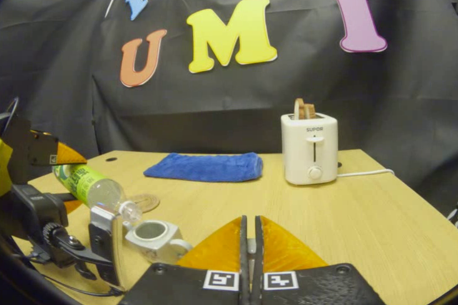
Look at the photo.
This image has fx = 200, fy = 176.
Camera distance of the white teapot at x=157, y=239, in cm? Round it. 17 cm
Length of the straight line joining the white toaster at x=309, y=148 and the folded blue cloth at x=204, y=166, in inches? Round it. 12 in
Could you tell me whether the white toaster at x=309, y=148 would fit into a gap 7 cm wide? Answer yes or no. no
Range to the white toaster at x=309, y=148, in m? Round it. 0.41 m
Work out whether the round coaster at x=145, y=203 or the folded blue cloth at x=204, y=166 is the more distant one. the folded blue cloth
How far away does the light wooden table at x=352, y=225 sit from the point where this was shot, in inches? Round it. 10 in
